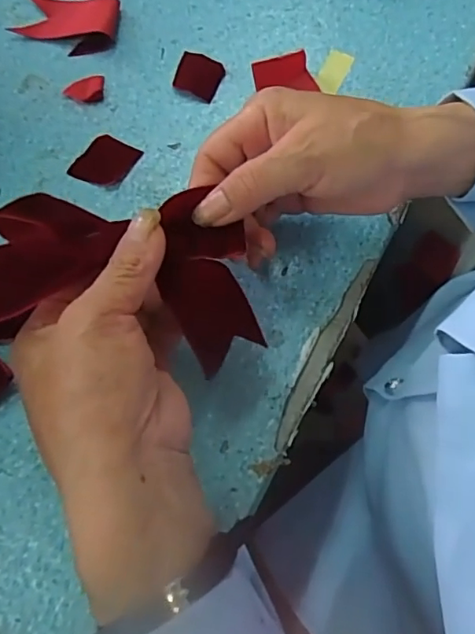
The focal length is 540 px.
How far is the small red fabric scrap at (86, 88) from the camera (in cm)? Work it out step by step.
Opposite edges: (64, 90), (104, 90)
True span ≈ 2.7 cm
Apparent span = 104 − 64 = 40 px
Distance = focal length × true span ÷ apparent span = 540 × 2.7 ÷ 40 = 36.5 cm
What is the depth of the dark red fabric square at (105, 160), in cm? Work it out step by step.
Opposite edges: (68, 175), (142, 152)
True span ≈ 5.0 cm
Apparent span = √((142 − 68)² + (175 − 152)²) = 77 px
Distance = focal length × true span ÷ apparent span = 540 × 5.0 ÷ 77 = 35.1 cm
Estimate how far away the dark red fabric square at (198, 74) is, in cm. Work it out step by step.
Opposite edges: (177, 66), (220, 85)
True span ≈ 3.2 cm
Apparent span = √((220 − 177)² + (85 − 66)²) = 47 px
Distance = focal length × true span ÷ apparent span = 540 × 3.2 ÷ 47 = 36.8 cm
